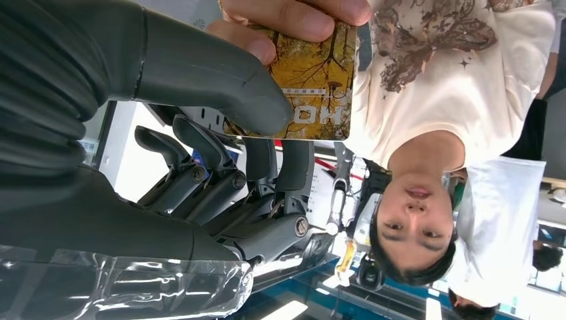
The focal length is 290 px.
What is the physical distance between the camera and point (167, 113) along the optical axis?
118.0cm

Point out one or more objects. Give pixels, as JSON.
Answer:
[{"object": "card", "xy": [314, 87]}]

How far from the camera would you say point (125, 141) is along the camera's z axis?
9.287 feet
